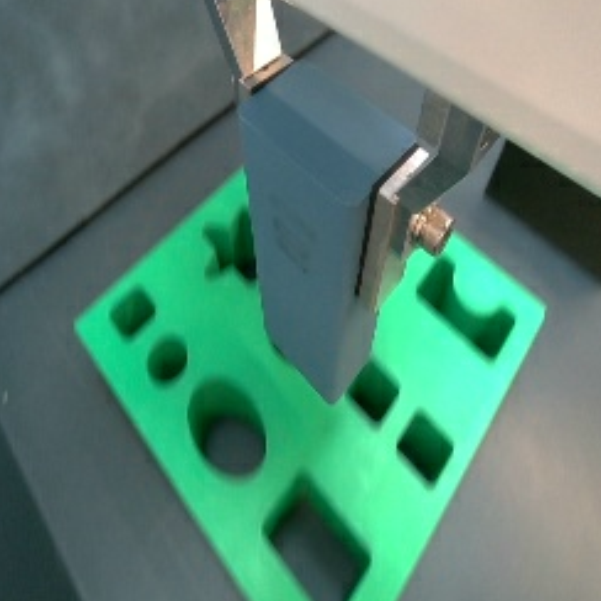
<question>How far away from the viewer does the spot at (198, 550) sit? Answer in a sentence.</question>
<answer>It's about 243 millimetres away.</answer>
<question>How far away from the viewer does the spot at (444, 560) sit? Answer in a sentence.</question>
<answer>It's about 242 millimetres away.</answer>
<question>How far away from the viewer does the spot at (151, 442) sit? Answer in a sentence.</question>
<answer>It's about 222 millimetres away.</answer>
